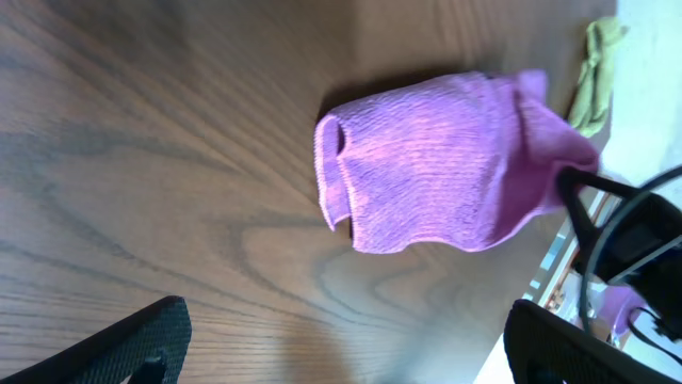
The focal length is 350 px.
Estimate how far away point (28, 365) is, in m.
0.17
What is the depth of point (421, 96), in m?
0.26
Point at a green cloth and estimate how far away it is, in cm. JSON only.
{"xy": [588, 115], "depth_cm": 58.9}
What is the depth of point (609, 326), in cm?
158.7
